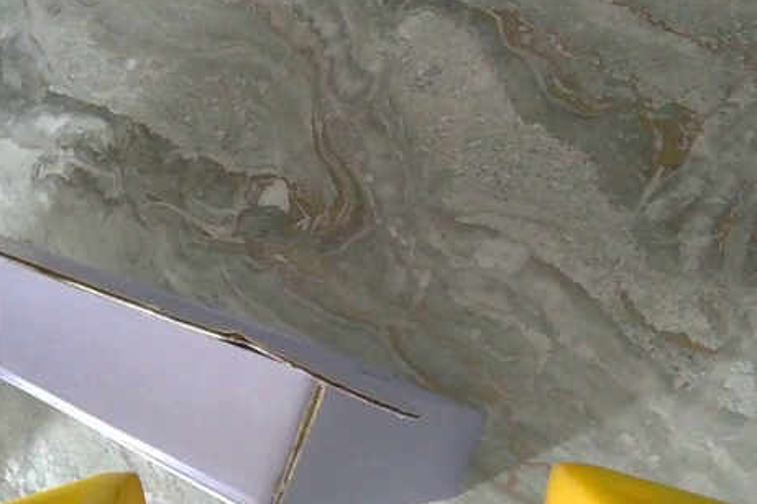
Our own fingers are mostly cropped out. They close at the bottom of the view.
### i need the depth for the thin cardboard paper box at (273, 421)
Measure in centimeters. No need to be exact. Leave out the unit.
16

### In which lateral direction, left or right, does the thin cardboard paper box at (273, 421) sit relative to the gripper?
left

